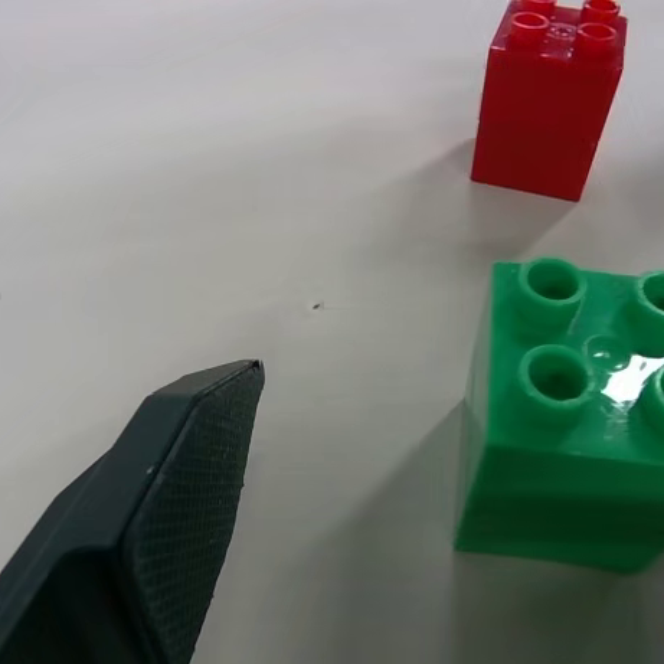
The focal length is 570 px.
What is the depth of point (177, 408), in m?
0.07
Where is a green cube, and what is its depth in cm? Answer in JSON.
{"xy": [604, 445], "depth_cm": 6.8}
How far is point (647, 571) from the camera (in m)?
0.09
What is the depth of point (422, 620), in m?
0.09
